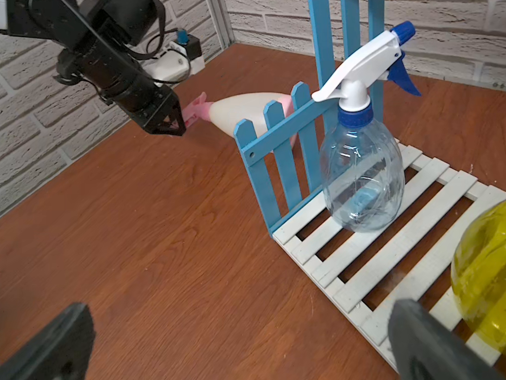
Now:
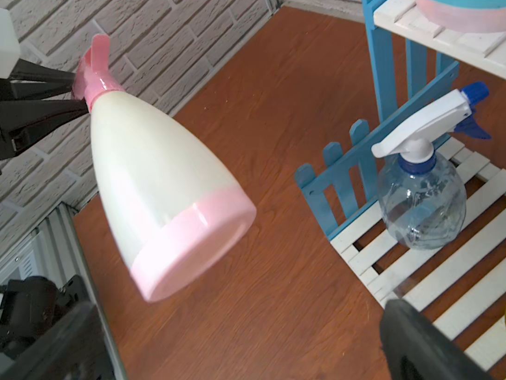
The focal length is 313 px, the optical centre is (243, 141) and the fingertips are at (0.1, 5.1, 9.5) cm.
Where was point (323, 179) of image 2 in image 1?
[264, 142]
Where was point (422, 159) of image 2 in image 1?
[359, 106]
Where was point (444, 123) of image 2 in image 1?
[377, 63]
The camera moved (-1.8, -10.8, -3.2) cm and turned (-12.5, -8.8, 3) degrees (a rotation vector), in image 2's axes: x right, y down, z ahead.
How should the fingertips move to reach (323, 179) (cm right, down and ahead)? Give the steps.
Same point in image 1: (264, 142)
Lens distortion: small
Corrected for the turn = (264, 142) rotated by (12.5, 8.8, -3) degrees = (313, 69)
Disparity in y = 69 - 179 = -110 px
Pixels from centre = 69 - 141 = -72 px
Depth = (focal length * move down - pixels from centre * move ahead) / disparity = (313 * (-10.8) - (-72) * (-3.2)) / (-110) = (-3380.4 - 230.4) / (-110) = -3610.8 / (-110) = 32.8 cm
Right of the camera: about 8.4 cm
Down from the camera: about 3.7 cm
Offset = (right, down, depth) - fingertips = (8.4, 3.7, 32.8) - (0.1, 5.1, 9.5) = (8.3, -1.4, 23.3) cm
Between the fingers? no
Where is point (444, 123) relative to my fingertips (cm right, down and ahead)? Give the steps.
Same point in image 1: (377, 63)
Lens distortion: small
Corrected for the turn = (377, 63) rotated by (12.5, 8.8, -3) degrees = (447, -36)
Disparity in y = -36 - 123 = -159 px
Pixels from centre = -36 - 141 = -177 px
Depth = (focal length * move down - pixels from centre * move ahead) / disparity = (313 * (-10.8) - (-177) * (-3.2)) / (-159) = (-3380.4 - 566.4) / (-159) = -3946.8 / (-159) = 24.8 cm
Right of the camera = (x - centre x) * depth / focal length = (444 - 243) * 24.8 / 313 = 15.9 cm
Down from the camera = (y - centre y) * depth / focal length = (123 - 141) * 24.8 / 313 = -1.4 cm
Offset = (right, down, depth) - fingertips = (15.9, -1.4, 24.8) - (0.1, 5.1, 9.5) = (15.8, -6.5, 15.3) cm
Between the fingers? no
